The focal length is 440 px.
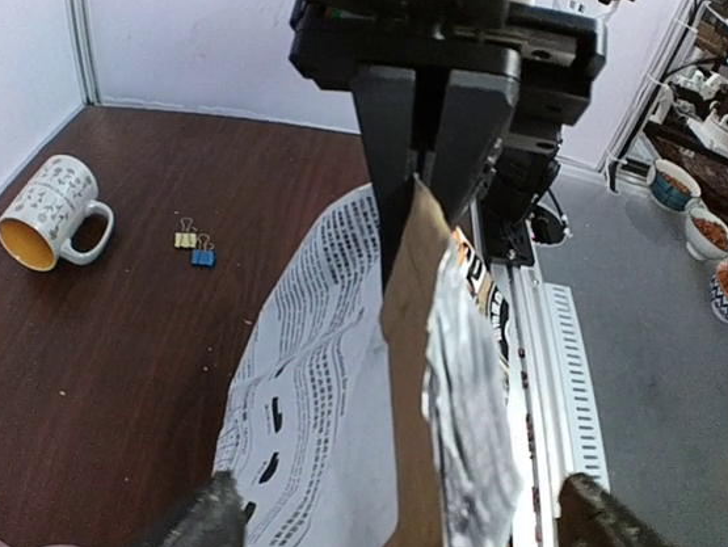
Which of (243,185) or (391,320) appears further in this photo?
(243,185)

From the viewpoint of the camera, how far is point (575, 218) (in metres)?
0.63

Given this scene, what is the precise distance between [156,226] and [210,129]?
0.23 meters

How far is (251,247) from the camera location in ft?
1.67

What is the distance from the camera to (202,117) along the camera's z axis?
2.248ft

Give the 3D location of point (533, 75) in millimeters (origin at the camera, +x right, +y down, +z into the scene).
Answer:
(54, -64, 126)

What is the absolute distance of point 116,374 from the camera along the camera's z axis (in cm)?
37.7

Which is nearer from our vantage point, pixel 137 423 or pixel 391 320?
pixel 391 320

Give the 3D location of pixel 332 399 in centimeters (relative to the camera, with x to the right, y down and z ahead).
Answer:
(-1.3, 4.9, 16.9)

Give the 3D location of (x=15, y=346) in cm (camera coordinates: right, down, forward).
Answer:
(-37.6, 7.8, 37.0)

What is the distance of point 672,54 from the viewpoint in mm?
536

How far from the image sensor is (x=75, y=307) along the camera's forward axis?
41.5 centimetres

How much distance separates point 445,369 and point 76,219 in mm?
521

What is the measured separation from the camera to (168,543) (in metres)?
0.06

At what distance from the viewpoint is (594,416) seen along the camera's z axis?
408 mm

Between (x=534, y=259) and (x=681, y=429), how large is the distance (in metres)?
0.29

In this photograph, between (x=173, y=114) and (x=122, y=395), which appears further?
(x=173, y=114)

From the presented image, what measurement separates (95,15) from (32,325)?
580 millimetres

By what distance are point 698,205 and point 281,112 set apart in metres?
0.82

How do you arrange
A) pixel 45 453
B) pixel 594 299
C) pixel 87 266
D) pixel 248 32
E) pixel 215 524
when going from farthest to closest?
pixel 248 32, pixel 594 299, pixel 87 266, pixel 45 453, pixel 215 524

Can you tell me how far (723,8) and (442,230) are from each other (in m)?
0.72

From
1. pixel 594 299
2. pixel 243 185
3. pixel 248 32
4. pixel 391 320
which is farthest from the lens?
pixel 248 32

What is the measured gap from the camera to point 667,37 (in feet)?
1.73
